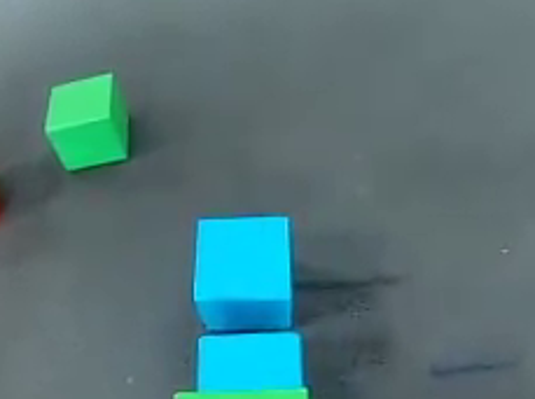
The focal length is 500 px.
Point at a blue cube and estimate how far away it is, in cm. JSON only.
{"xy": [244, 264], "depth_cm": 15.6}
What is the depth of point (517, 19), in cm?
25.8
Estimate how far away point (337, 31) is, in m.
0.254
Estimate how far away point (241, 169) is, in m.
0.211
